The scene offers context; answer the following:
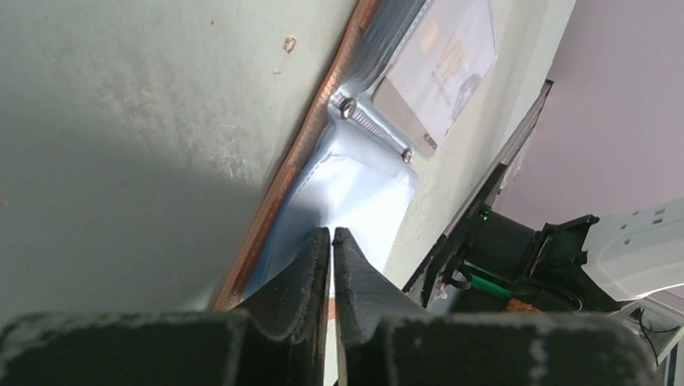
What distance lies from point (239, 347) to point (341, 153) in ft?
0.332

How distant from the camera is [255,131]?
10.3 centimetres

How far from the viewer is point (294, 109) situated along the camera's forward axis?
0.114 meters

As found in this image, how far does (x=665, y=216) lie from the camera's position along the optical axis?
0.339 meters

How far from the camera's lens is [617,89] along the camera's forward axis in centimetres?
59.6

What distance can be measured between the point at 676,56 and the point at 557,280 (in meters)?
0.359

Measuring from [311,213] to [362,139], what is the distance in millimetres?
30

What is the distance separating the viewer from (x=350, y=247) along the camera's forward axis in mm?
119

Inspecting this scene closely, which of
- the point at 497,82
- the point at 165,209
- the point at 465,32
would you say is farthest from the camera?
the point at 497,82

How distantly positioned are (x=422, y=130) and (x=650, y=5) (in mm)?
537

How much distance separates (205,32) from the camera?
78 mm

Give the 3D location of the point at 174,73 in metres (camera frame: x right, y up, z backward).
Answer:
(-0.031, 0.022, -0.077)

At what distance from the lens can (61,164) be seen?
0.066 metres

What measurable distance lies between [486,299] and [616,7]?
1.339 feet

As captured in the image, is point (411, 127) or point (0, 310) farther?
point (411, 127)

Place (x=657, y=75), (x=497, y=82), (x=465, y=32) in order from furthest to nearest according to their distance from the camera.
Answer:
(x=657, y=75), (x=497, y=82), (x=465, y=32)

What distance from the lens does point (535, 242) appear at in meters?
0.445

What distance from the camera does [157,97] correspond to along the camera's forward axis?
0.076 m

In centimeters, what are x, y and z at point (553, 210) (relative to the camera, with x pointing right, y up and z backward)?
(37.4, -3.1, -76.3)

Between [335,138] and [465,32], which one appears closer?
[335,138]

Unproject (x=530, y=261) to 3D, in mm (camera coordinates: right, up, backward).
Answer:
(189, -69, -434)

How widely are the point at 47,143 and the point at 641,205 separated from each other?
2.576ft
